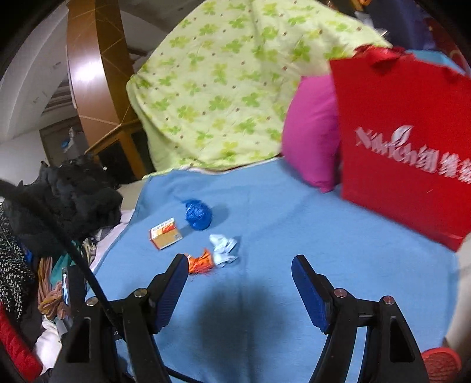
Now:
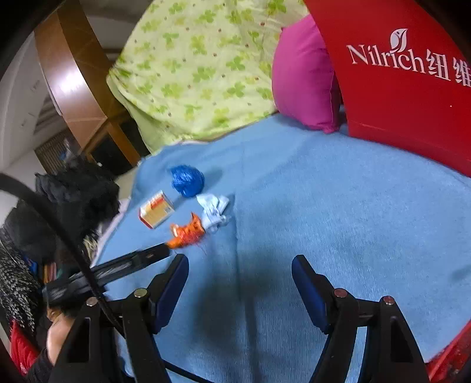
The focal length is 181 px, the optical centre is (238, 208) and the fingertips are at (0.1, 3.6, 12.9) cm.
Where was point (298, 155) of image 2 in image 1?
[297, 212]
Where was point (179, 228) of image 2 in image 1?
[192, 259]
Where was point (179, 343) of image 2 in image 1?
[183, 357]
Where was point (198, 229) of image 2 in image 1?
[209, 263]
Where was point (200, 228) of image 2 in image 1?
[211, 262]
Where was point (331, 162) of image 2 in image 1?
[324, 223]
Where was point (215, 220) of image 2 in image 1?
[224, 259]
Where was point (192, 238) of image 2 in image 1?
[203, 269]
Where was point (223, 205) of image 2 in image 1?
[231, 246]
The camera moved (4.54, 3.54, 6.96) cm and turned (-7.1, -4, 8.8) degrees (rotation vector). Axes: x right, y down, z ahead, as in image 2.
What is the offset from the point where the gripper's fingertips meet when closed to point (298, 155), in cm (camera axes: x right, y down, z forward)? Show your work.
Same point in image 1: (297, 212)
Lens distortion: too large to triangulate
Estimated depth ~ 32.2 cm
Right of the camera ~ 11.5 cm
Down from the camera ~ -9.9 cm
Offset = (right, down, depth) - fingertips = (11.5, -9.9, 32.2) - (0.1, 3.6, 12.9) = (11.4, -13.5, 19.3) cm
Is that point where the fingertips would close? no
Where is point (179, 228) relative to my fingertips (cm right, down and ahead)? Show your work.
Same point in image 1: (192, 259)
Lens distortion: small
Corrected for the turn = (192, 259) rotated by (7.1, 4, -8.8) degrees = (213, 240)
Parallax in x = 213 - 179 = 34 px
Pixels from centre = 213 - 238 = -25 px
Depth = (focal length * move right - pixels from centre * move ahead) / parallax = (181 * 4.54 - (-25) * 6.96) / 34 = (821.74 - (-174)) / 34 = 995.74 / 34 = 29.3 cm
Right of the camera ~ -10.0 cm
Down from the camera ~ 3.4 cm
Offset = (right, down, depth) - fingertips = (-10.0, 3.4, 29.3) - (0.1, 3.6, 12.9) = (-10.1, -0.2, 16.4) cm
Is that point where the fingertips would close? no
